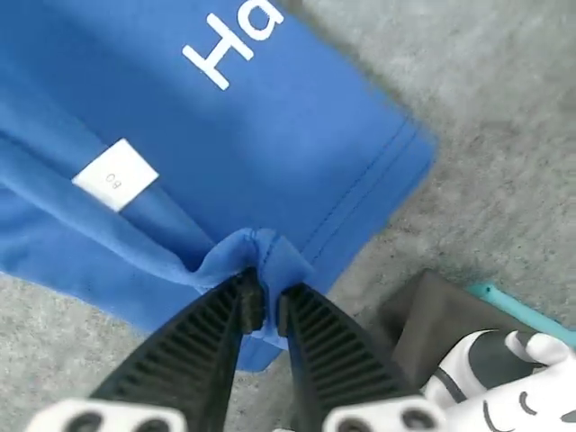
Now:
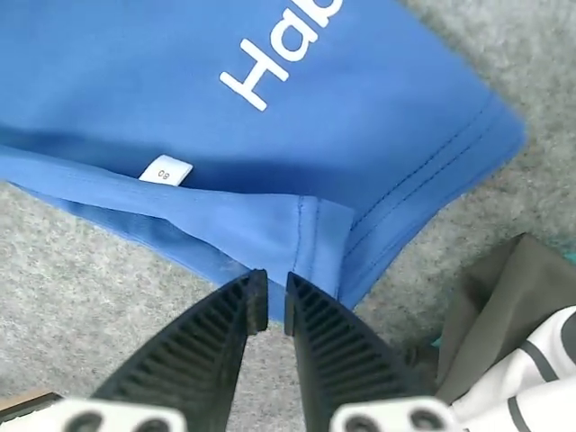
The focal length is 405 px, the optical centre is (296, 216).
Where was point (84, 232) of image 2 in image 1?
[21, 288]
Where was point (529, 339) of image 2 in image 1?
[440, 366]
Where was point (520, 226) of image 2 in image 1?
[427, 262]
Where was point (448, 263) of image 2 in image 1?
[369, 299]
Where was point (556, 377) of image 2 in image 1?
[465, 398]
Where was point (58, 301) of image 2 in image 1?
out of view
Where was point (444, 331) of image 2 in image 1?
hidden
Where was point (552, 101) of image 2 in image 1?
[438, 155]
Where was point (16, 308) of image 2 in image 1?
out of view
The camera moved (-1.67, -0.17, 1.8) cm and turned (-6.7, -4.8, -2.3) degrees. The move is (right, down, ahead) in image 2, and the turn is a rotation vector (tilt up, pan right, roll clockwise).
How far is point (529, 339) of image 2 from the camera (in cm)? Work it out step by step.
In image 1: (440, 366)
Lens distortion: small
With the camera's turn undone = (440, 366) rotated by (6.7, 4.8, 2.3) degrees = (468, 324)
Disparity in x = 468 − 529 = -61 px
Pixels from centre = 468 − 296 = 172 px
Depth = (focal length × move right − pixels from centre × move ahead) / disparity = (405 × (-1.67) − 172 × 1.8) / (-61) = (-676.35 − 309.6) / (-61) = -985.95 / (-61) = 16.2 cm
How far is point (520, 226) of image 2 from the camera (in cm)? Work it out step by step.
In image 1: (427, 262)
Lens distortion: small
With the camera's turn undone = (427, 262) rotated by (6.7, 4.8, 2.3) degrees = (463, 221)
Disparity in x = 463 − 520 = -57 px
Pixels from centre = 463 − 296 = 167 px
Depth = (focal length × move right − pixels from centre × move ahead) / disparity = (405 × (-1.67) − 167 × 1.8) / (-57) = (-676.35 − 300.6) / (-57) = -976.95 / (-57) = 17.1 cm
